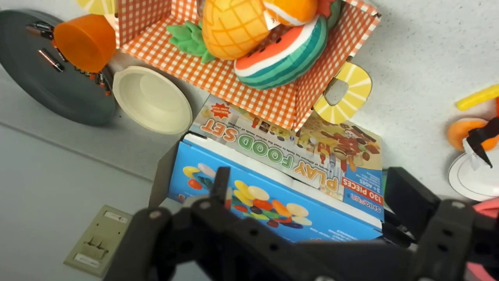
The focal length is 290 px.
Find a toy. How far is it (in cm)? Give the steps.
Location: (293, 13)
Edges: (268, 13), (315, 13)
Apparent size = 315 - 268 = 47 px
Real size ≈ 4.6 cm
Distance = focal length * real size / apparent size = 290 * 4.6 / 47 = 28.4 cm
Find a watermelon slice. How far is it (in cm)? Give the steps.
Location: (267, 69)
Edges: (242, 83), (326, 35)
Apparent size = sqrt((326 - 242)^2 + (83 - 35)^2) = 97 px
Real size ≈ 11.3 cm
Distance = focal length * real size / apparent size = 290 * 11.3 / 97 = 33.8 cm
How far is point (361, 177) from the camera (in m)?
0.401
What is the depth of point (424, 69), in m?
0.374
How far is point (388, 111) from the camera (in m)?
0.433
